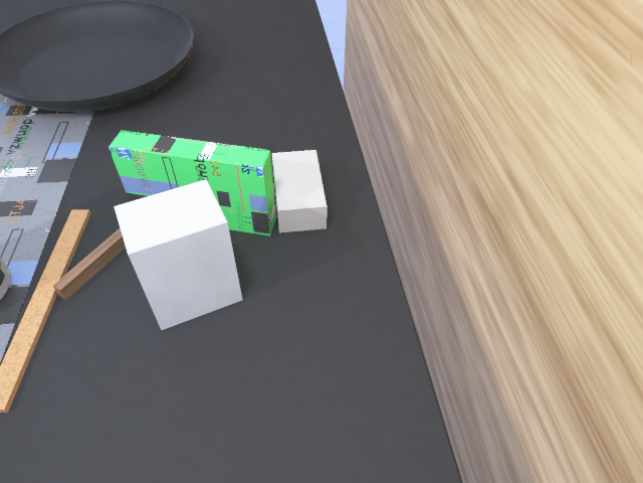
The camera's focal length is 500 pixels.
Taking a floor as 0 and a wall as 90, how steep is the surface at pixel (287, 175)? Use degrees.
0°
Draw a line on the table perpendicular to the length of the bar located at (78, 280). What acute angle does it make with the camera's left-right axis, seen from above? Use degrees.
30°
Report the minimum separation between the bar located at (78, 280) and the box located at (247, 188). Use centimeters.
2.0 cm
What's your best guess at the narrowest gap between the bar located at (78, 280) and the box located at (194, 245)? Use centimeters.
4.3 cm
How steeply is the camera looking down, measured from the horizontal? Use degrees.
48°
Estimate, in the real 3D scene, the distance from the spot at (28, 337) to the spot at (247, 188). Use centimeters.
18.6 cm
